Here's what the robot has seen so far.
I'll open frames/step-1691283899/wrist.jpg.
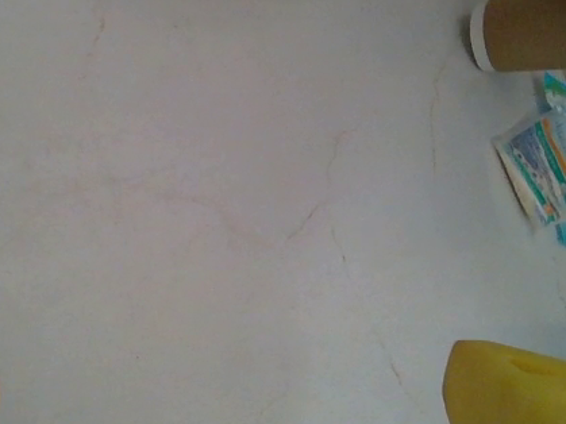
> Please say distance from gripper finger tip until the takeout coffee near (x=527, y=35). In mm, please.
437 millimeters
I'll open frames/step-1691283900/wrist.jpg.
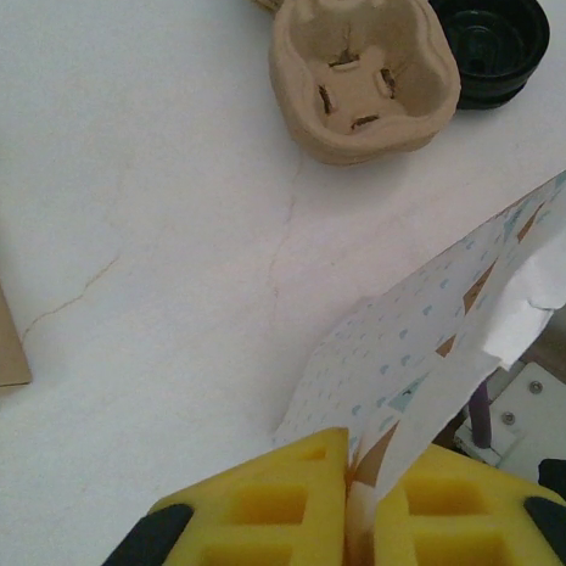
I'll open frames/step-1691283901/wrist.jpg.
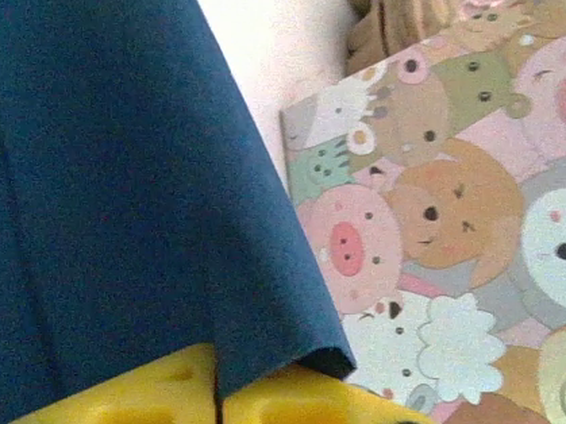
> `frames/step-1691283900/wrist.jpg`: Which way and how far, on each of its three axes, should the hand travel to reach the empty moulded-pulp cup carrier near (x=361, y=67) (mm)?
right: 5 millimeters, up: 57 millimeters, forward: 285 millimeters
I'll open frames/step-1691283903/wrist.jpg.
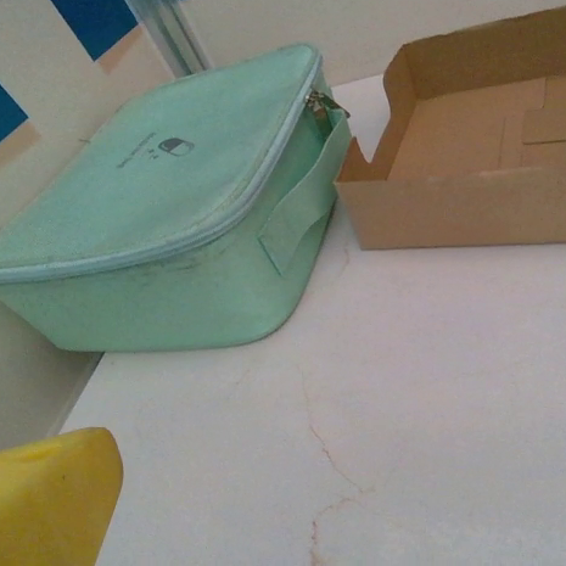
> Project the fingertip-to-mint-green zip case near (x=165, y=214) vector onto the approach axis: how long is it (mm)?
198 millimeters
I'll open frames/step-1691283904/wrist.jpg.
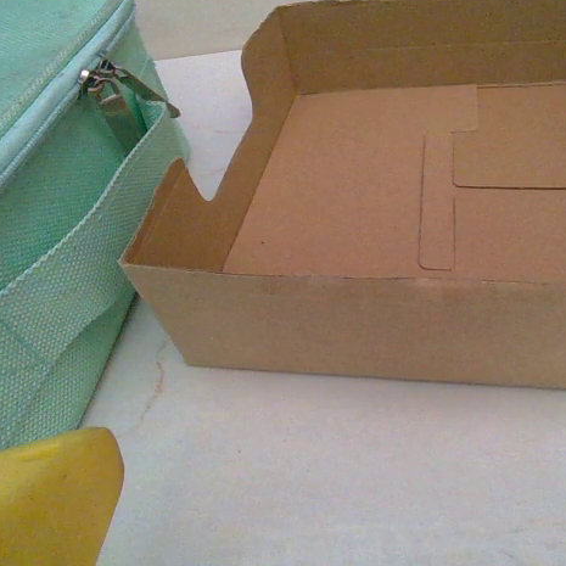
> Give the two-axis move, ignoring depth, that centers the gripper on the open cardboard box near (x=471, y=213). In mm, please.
right: 53 millimeters, up: 1 millimeter
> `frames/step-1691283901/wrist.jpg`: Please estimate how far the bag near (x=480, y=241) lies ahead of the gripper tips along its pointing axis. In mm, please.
133 millimeters
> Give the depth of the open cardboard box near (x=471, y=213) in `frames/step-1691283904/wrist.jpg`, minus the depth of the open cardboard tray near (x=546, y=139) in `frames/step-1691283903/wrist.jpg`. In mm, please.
-131 millimeters
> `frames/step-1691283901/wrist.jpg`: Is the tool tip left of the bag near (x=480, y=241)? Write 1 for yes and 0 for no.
1
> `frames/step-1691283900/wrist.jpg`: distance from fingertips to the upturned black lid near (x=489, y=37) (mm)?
345 millimeters
